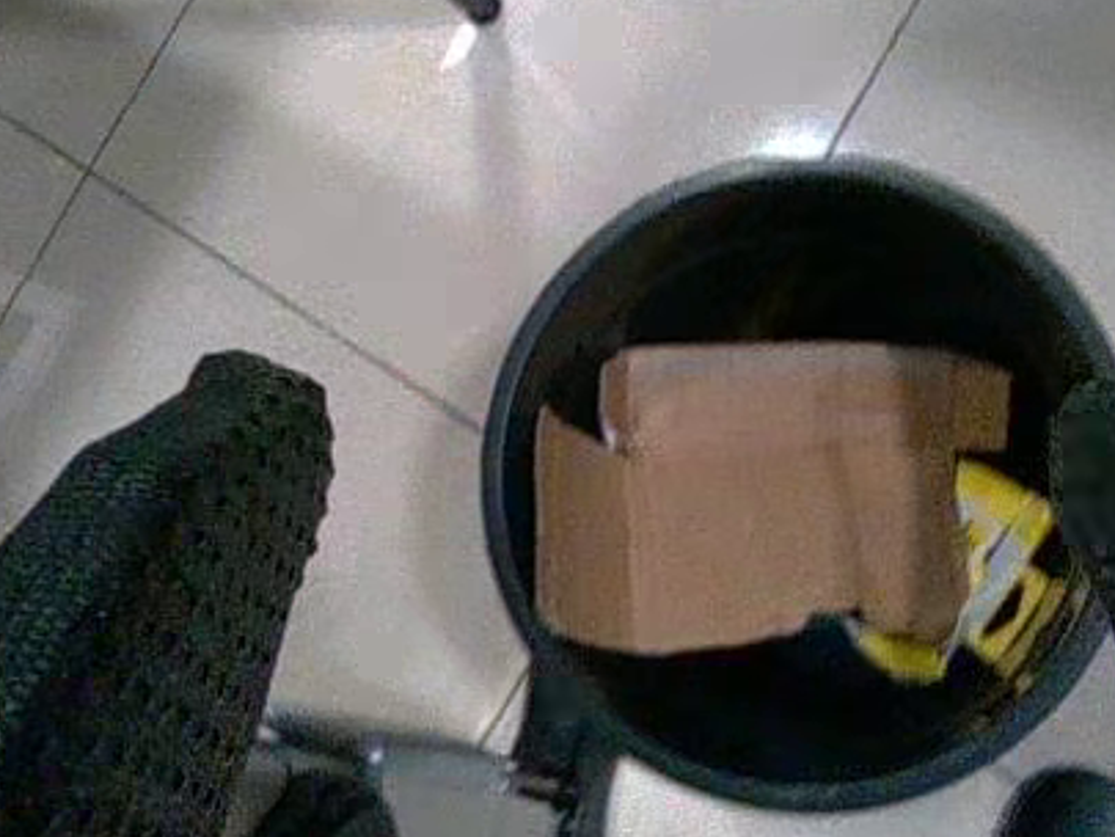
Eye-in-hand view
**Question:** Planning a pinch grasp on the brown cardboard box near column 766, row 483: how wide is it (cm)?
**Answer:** 13.4 centimetres

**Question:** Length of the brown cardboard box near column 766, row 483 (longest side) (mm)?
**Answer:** 200 millimetres

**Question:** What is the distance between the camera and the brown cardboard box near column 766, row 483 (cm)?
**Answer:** 52.4 centimetres

